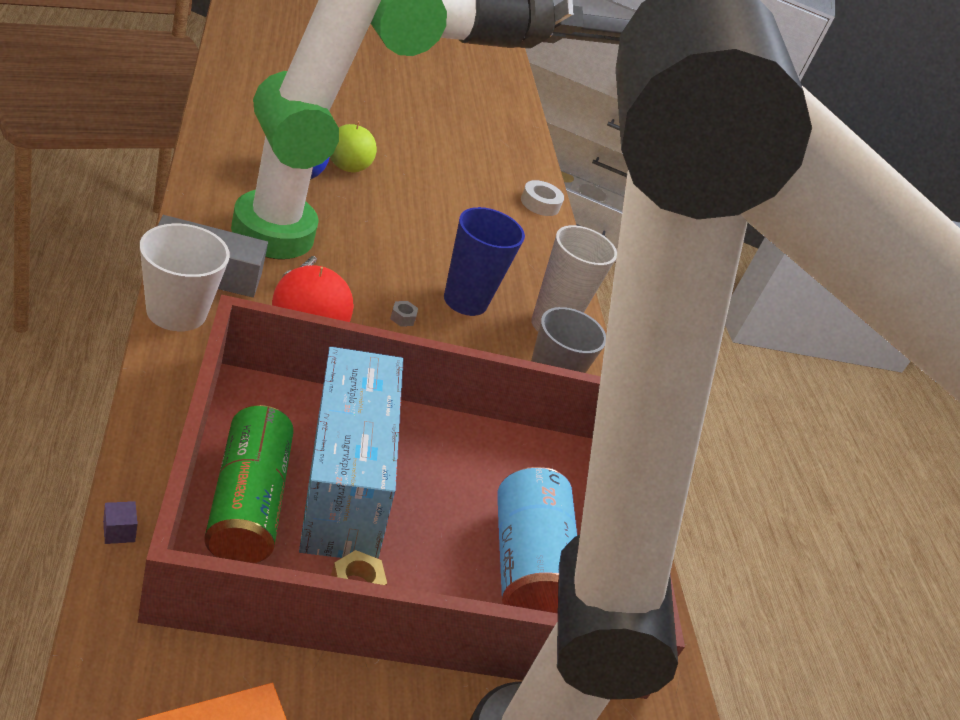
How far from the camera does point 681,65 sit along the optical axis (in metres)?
0.375

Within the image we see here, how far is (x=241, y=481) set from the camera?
80.1 centimetres

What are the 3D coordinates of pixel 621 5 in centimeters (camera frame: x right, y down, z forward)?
(35.8, -89.7, 260.3)

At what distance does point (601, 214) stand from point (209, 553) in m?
2.189

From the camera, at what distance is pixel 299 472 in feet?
2.934

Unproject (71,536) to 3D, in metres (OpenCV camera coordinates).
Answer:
(-0.696, 0.301, 1.752)

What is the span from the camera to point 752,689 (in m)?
1.935

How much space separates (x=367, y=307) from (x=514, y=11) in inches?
13.38

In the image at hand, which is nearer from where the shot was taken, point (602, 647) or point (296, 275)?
point (602, 647)

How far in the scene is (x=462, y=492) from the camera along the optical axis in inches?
36.74

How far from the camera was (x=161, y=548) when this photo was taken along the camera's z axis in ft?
2.331

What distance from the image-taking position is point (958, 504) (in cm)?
255.7

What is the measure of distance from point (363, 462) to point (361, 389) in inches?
3.28

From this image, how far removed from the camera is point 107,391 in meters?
2.018

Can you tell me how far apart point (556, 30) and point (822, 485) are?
1.683 metres

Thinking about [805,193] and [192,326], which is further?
[192,326]

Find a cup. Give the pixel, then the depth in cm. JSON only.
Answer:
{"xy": [480, 258], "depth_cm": 108.0}

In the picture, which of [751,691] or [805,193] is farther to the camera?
[751,691]
